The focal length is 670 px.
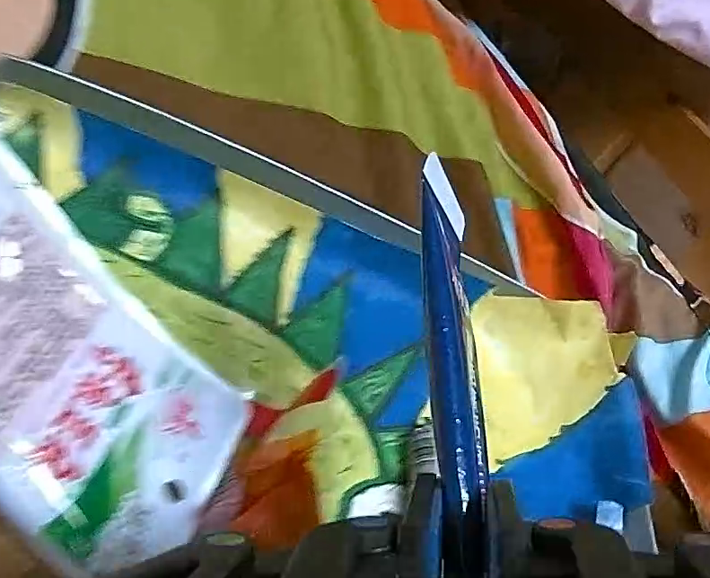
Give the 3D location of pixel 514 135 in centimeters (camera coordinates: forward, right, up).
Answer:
(43.1, 10.5, 10.4)

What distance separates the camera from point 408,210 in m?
0.35

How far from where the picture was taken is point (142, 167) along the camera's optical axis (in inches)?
11.62

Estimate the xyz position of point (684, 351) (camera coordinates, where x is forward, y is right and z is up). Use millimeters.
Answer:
(380, 206, -38)

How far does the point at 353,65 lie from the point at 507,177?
0.404 feet

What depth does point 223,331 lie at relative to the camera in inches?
10.95

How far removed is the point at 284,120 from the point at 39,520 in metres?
0.23

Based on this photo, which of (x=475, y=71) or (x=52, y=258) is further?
(x=475, y=71)

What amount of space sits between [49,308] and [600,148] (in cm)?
54.4

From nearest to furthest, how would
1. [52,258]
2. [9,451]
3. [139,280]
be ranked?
[9,451]
[52,258]
[139,280]

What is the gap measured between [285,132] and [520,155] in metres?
0.17

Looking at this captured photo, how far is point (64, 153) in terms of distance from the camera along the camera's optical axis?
0.28 metres

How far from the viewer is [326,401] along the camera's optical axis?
0.22 meters

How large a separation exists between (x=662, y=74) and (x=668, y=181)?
0.11 meters

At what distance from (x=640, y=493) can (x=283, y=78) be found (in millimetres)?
279

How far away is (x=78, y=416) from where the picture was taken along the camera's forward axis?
7.60 inches

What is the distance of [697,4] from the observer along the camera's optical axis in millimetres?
448

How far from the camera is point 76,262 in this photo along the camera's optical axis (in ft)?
0.72

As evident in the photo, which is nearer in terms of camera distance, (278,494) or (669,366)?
(278,494)

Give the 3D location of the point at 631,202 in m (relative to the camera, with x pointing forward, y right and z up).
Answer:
(0.575, 0.253, 0.083)

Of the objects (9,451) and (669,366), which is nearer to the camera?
(9,451)

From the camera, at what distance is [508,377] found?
34.3cm

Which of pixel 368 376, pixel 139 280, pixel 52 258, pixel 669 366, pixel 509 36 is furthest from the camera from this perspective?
pixel 509 36
